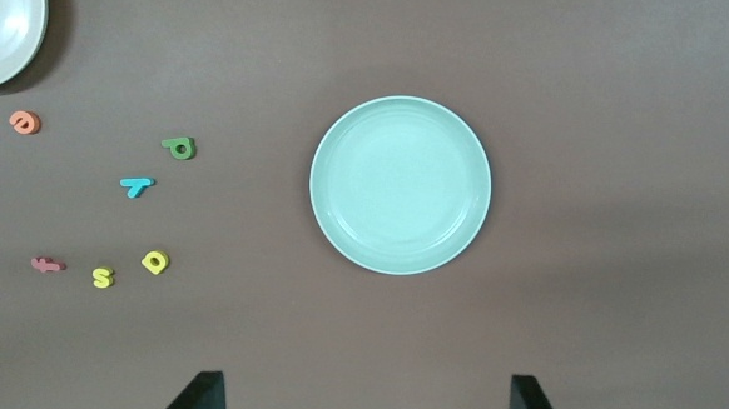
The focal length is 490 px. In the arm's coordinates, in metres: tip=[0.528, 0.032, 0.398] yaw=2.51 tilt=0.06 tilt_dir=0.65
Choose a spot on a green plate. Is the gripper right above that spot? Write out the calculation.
Green plate: at (398, 186)
Going straight down, the gripper lands at: (397, 201)
Gap right in the image ≈ 0.003 m
Gap up in the image ≈ 0.016 m
Image right, in the arm's axes = (cos(yaw), sin(yaw)) = (cos(2.51), sin(2.51)) = (-0.807, 0.590)
Image up, in the arm's axes = (-sin(yaw), cos(yaw)) = (-0.590, -0.807)
Move = gap right * image right + gap up * image up = 0.003 * (-0.807, 0.590) + 0.016 * (-0.590, -0.807) = (-0.012, -0.011) m
New position = tip + move = (0.528, 0.032) + (-0.012, -0.011) = (0.516, 0.021) m
Distance to move = sqrt((-0.012)^2 + (-0.011)^2) = 0.016 m
Lined up (within 0.02 m)? 0.016 < 0.02, so yes
